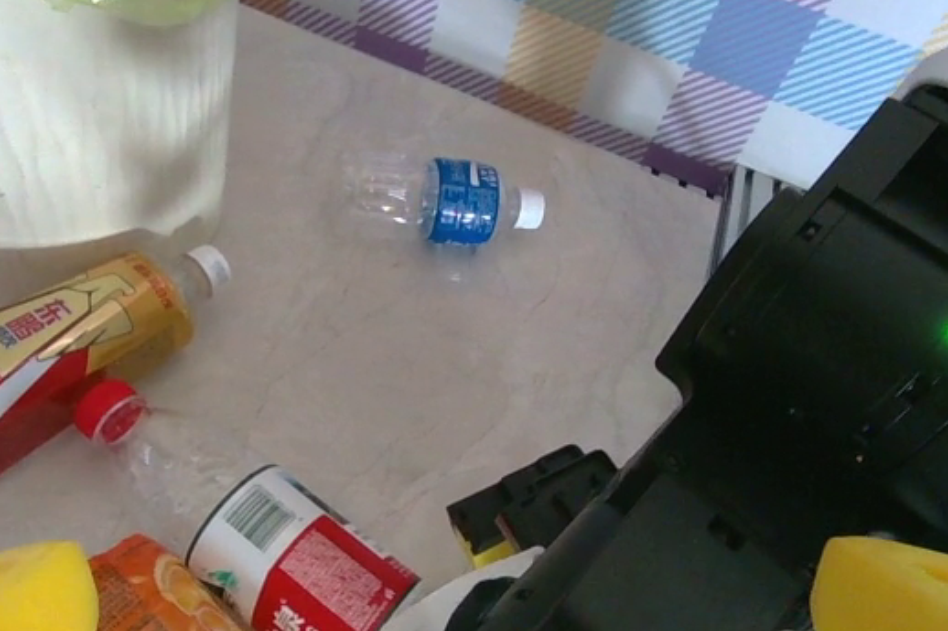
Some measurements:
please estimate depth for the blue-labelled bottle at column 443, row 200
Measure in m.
0.518 metres
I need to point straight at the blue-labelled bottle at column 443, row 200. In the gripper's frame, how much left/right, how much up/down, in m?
left by 0.002 metres and down by 0.085 metres
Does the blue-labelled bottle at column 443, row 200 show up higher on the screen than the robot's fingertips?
yes
